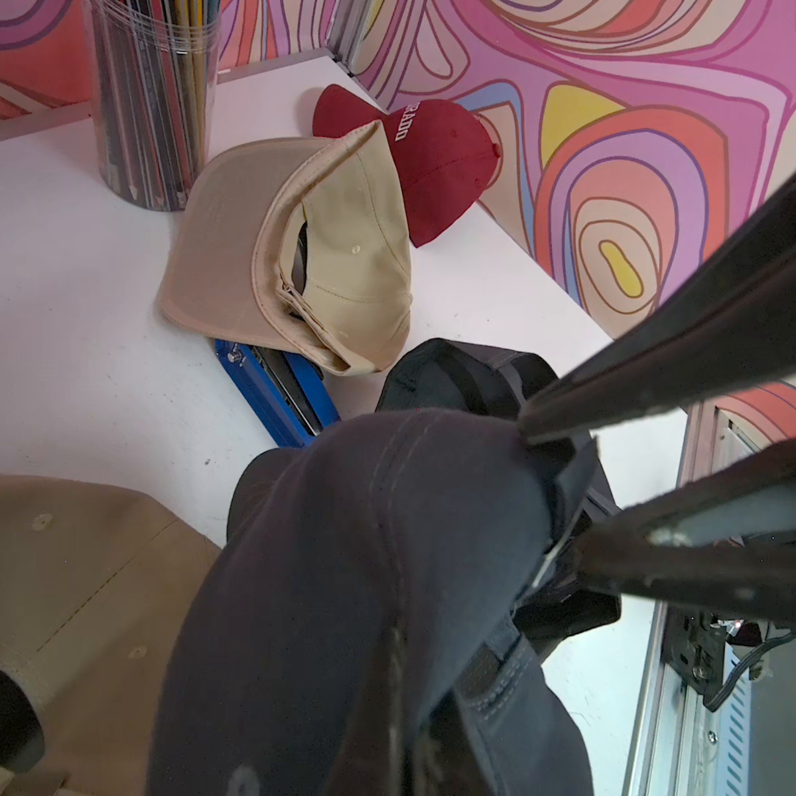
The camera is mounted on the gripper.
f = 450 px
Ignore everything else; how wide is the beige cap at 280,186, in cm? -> 22.3 cm, roughly.
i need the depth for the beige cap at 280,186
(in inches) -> Around 14.7 in.
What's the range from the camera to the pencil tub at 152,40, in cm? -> Its depth is about 28.8 cm.
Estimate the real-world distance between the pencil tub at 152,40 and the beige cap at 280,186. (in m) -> Close to 0.117 m.
